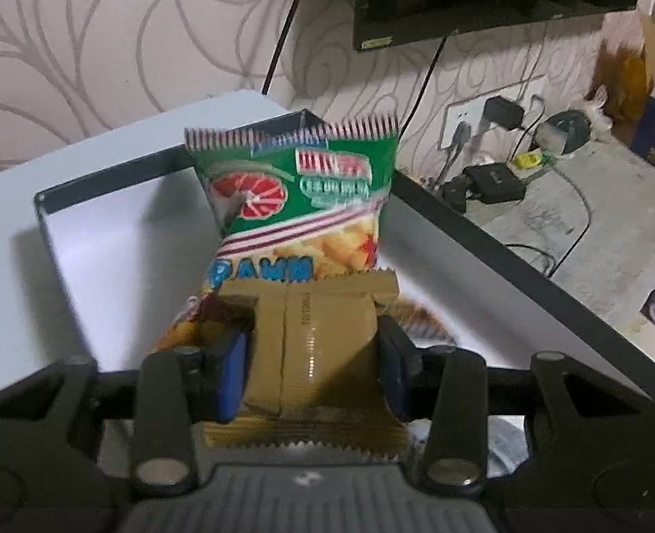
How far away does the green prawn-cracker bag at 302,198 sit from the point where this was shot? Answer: Around 180 mm.
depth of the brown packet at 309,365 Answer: Depth: 129 mm.
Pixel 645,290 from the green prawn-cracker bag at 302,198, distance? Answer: It comes to 930 mm.
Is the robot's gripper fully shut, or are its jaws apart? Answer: It is partly open, with its jaws apart around an object.
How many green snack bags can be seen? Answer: One
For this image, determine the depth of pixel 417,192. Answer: It's roughly 247 mm from the lens.
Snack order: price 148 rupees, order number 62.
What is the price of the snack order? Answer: 148 rupees
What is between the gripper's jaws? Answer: A brown packet
